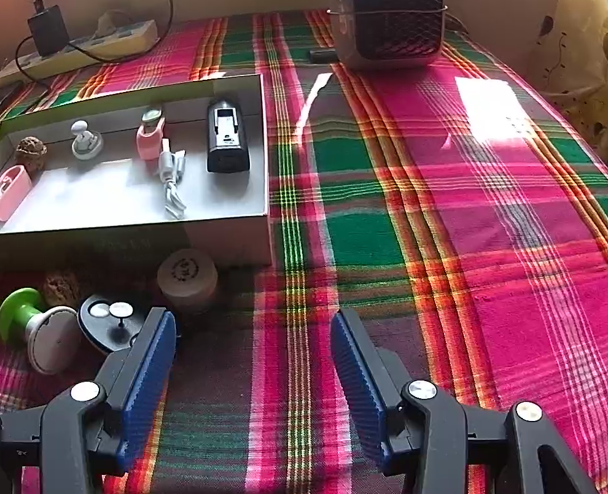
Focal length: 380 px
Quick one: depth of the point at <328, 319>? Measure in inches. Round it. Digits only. 7
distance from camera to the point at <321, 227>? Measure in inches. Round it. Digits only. 8
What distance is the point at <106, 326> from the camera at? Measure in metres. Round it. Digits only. 0.14
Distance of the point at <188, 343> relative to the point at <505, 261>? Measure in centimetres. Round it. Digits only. 17
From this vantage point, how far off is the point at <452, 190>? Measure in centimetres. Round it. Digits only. 23
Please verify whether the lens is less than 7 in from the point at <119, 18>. No
